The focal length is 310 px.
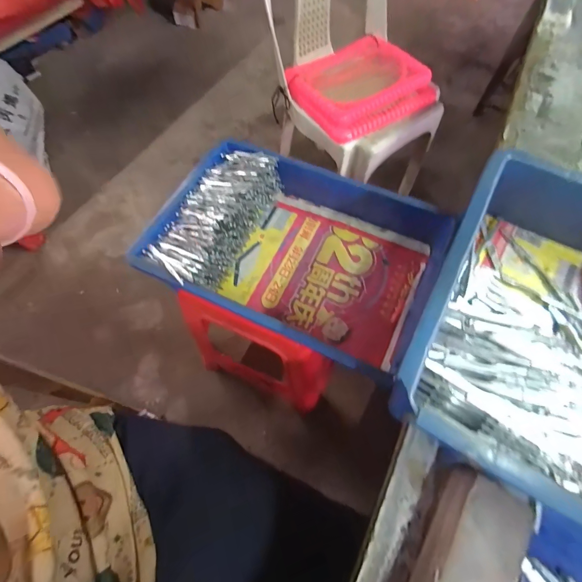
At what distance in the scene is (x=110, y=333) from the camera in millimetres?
988

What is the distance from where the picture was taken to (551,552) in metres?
0.231

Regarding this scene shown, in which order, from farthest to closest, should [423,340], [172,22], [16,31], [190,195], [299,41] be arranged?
[172,22] → [16,31] → [299,41] → [190,195] → [423,340]

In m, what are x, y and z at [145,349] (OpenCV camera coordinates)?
(-0.444, 0.178, 0.957)

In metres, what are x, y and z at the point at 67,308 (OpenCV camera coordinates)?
(-0.756, 0.058, 1.058)

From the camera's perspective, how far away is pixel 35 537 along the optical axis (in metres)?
0.221

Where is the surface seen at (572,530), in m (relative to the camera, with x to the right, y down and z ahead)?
(0.214, 0.182, 0.238)

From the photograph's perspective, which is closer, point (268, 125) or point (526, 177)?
point (526, 177)

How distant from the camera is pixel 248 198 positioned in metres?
0.501

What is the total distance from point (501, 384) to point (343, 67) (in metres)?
0.946

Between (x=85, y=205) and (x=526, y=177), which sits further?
(x=85, y=205)

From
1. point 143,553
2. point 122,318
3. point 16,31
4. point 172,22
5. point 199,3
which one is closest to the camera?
point 143,553

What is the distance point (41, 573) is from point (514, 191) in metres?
0.516

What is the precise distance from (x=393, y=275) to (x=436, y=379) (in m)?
0.290

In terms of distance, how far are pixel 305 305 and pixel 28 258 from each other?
3.788 feet

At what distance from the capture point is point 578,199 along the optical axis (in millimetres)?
310

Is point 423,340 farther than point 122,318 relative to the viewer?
No

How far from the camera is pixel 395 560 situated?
23.2 centimetres

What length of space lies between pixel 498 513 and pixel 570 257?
27.8 centimetres

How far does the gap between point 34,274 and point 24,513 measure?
1177 mm

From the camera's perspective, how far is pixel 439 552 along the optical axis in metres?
0.216

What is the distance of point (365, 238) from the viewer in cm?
55.0

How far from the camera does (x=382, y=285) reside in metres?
0.512
